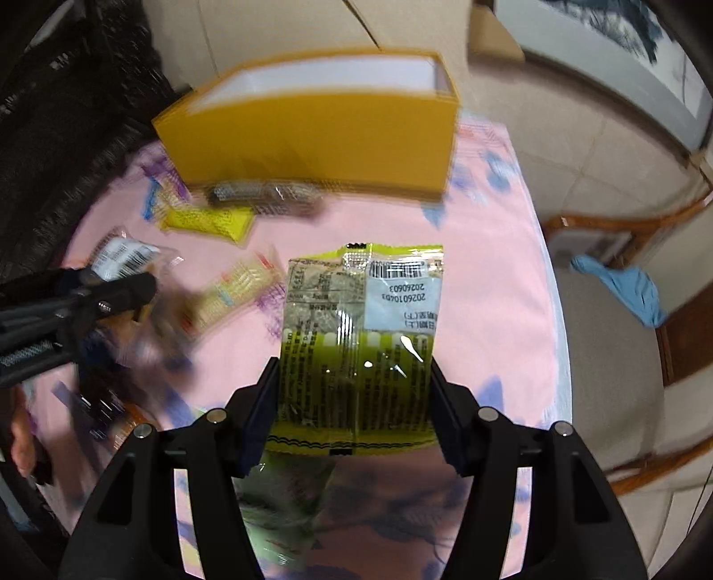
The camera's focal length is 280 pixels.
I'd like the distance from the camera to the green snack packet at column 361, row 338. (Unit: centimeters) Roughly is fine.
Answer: about 10cm
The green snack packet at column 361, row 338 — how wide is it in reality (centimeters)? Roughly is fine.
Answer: about 6cm
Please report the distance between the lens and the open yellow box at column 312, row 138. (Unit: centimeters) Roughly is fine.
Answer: about 22cm
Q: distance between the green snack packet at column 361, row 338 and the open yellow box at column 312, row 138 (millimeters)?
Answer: about 199mm
